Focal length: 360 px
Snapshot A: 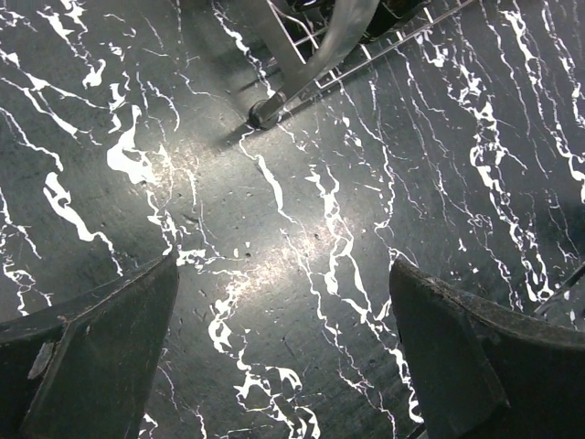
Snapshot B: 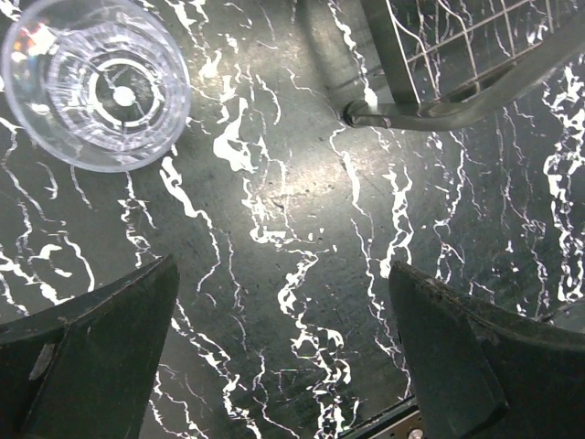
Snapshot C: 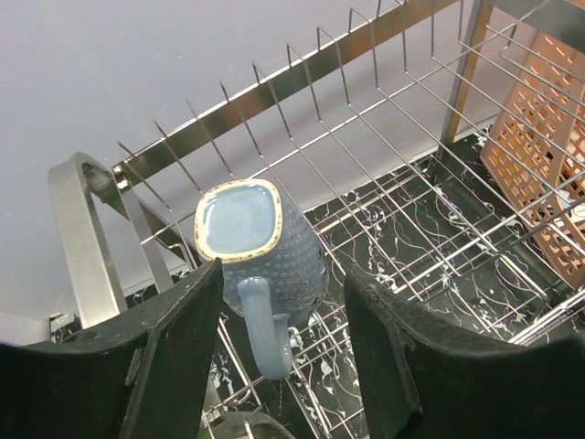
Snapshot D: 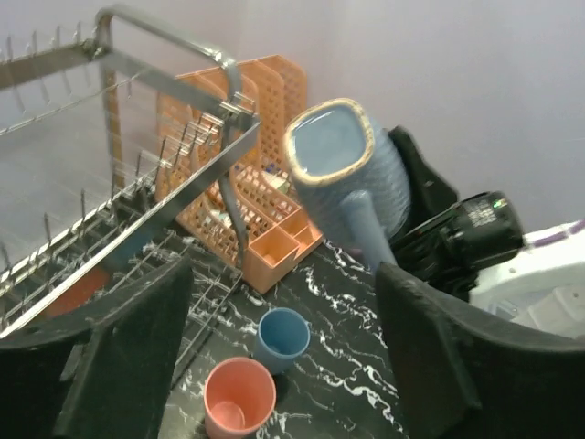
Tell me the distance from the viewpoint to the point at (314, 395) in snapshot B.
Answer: 15.4 inches
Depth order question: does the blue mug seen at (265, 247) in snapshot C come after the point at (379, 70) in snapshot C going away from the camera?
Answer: No
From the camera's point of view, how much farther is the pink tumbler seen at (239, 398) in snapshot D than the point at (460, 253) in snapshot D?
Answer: 7.1 inches
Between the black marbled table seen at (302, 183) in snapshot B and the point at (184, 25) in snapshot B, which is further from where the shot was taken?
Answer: The black marbled table seen at (302, 183) in snapshot B
